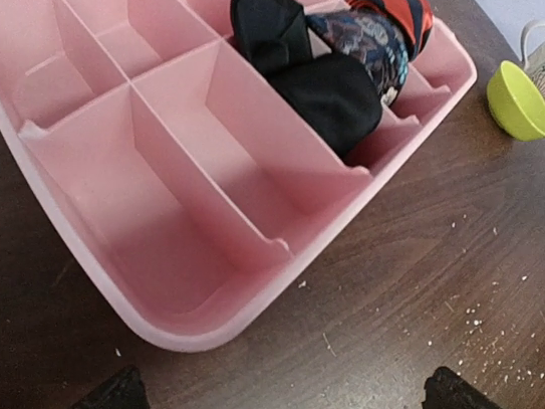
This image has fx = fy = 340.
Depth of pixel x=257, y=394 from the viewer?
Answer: 0.182 m
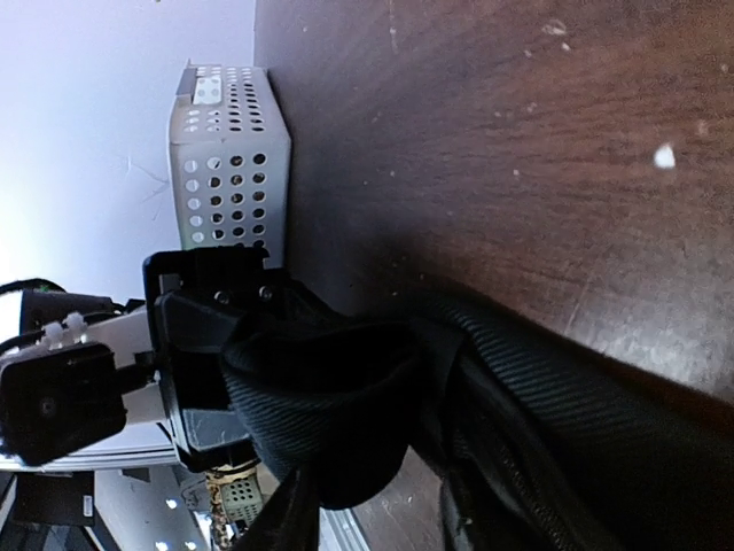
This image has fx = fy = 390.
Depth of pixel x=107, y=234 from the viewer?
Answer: 0.545 m
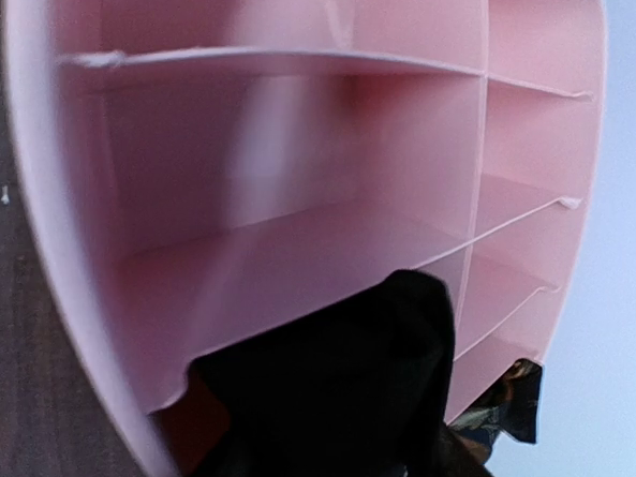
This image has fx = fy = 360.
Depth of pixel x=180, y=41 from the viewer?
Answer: 0.108 m
